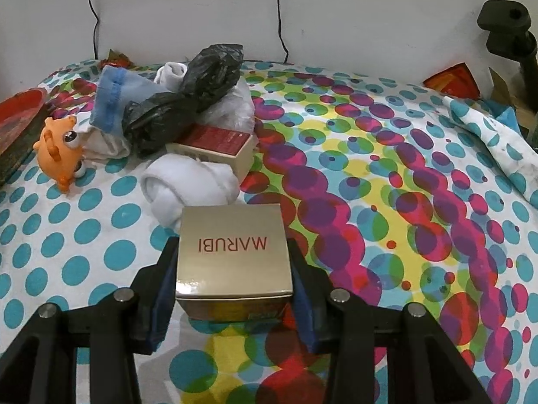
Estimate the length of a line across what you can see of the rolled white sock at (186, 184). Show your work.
True size: about 5.2 cm
Opposite edges: (149, 203), (227, 163)
Size in the image = sqrt((227 - 149)^2 + (203 - 163)^2) = 88 px
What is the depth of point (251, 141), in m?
0.195
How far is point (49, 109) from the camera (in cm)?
35.9
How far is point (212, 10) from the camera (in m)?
0.341
